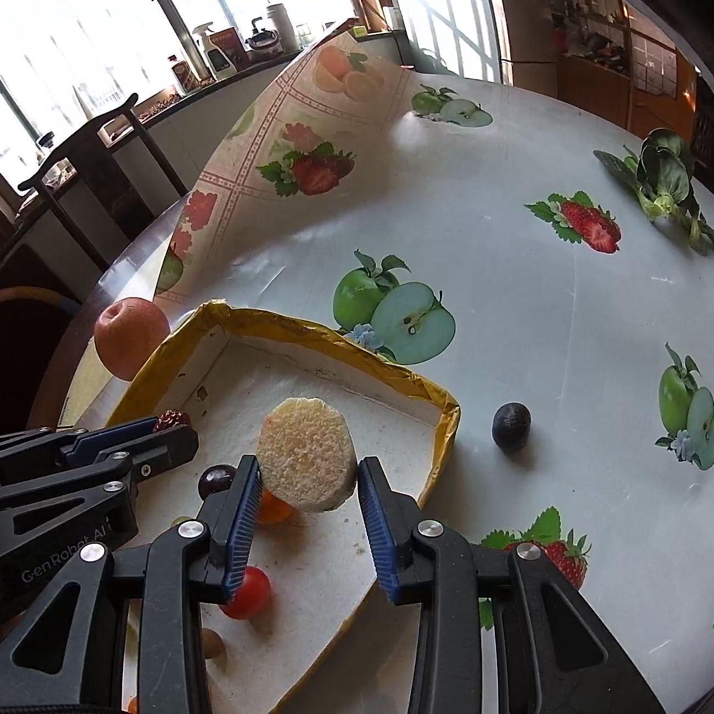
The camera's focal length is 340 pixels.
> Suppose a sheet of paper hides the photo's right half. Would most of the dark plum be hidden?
Yes
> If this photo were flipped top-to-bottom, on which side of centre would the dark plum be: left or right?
Right
